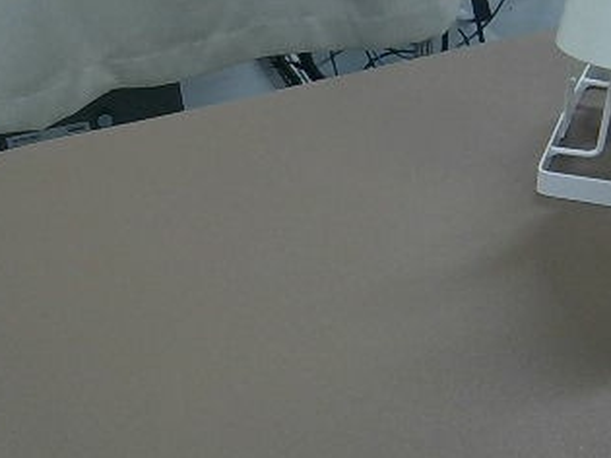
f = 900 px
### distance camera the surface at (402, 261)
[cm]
Around 43.8 centimetres.

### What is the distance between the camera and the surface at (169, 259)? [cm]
Around 45.2 centimetres.

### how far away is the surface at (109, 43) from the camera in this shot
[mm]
Around 1146 millimetres.

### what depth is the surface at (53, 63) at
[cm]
Around 112.9 centimetres.

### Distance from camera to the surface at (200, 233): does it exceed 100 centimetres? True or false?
False.

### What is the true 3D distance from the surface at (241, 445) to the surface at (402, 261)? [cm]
Around 13.2 centimetres.

